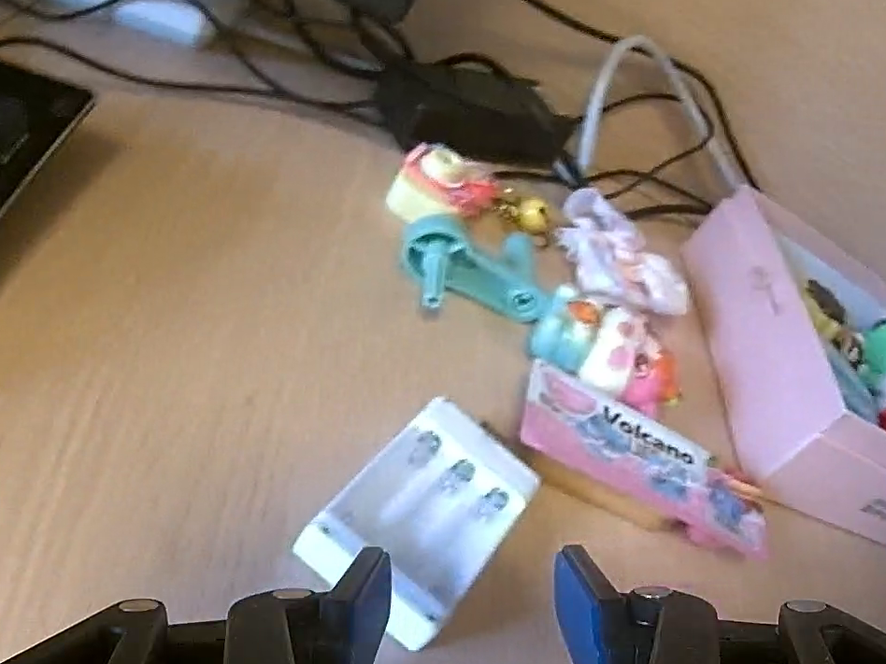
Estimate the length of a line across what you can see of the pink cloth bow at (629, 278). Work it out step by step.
True size ≈ 7.4 cm
Edge pixels: (563, 212), (666, 316)
Apparent size = √((666 - 563)² + (316 - 212)²) = 146 px
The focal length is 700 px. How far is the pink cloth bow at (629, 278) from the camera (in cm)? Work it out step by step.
Depth = focal length × true size / apparent size = 700 × 7.4 / 146 = 35.5 cm
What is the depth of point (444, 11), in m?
0.381
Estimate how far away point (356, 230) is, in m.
0.300
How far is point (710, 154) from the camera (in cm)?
43.9
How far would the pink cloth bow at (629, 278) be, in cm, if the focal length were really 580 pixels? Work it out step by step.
Depth = focal length × true size / apparent size = 580 × 7.4 / 146 = 29.4 cm
